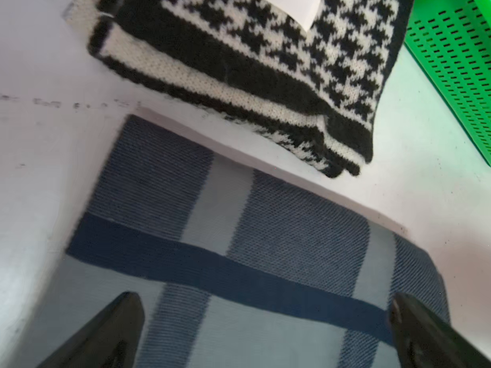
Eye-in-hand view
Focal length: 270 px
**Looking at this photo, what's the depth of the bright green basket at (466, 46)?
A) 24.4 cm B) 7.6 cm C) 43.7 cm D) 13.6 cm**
A) 24.4 cm

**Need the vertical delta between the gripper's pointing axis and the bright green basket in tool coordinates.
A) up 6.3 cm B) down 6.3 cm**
A) up 6.3 cm

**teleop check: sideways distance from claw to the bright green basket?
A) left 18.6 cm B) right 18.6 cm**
B) right 18.6 cm

